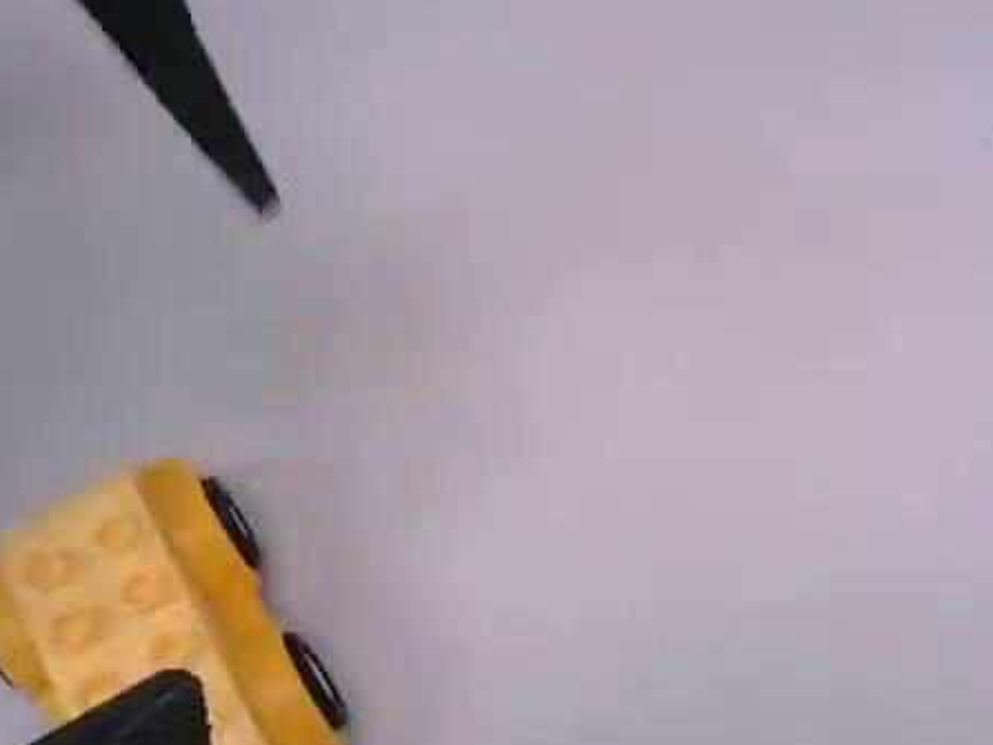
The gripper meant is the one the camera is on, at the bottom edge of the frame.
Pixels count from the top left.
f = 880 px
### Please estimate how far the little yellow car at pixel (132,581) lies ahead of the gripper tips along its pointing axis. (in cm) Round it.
The approach-axis offset between the TCP and the little yellow car at pixel (132,581) is 9 cm.

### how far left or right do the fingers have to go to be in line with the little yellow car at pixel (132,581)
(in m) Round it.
The left/right gap between the gripper fingers and the little yellow car at pixel (132,581) measures 0.11 m to the left.

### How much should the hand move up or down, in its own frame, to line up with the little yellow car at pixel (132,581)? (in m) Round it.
The up/down offset of the little yellow car at pixel (132,581) from the tool axis, in the gripper frame, is 0.05 m down.

